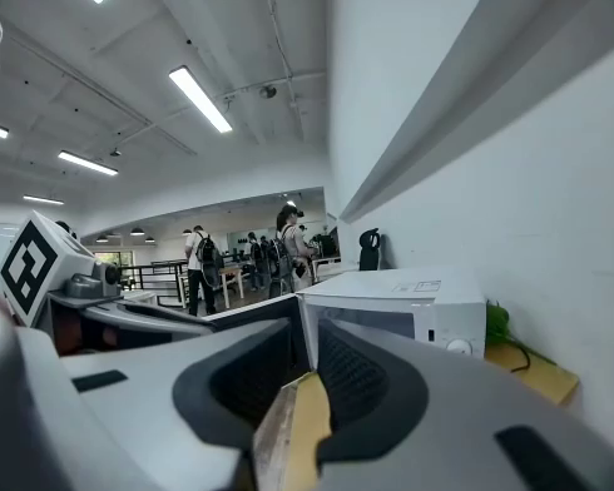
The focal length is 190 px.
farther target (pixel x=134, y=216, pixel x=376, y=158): pixel x=134, y=216
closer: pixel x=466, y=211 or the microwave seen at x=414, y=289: the microwave seen at x=414, y=289
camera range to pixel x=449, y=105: 0.437 m
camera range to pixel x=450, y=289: 0.301 m
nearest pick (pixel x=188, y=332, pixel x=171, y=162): pixel x=188, y=332
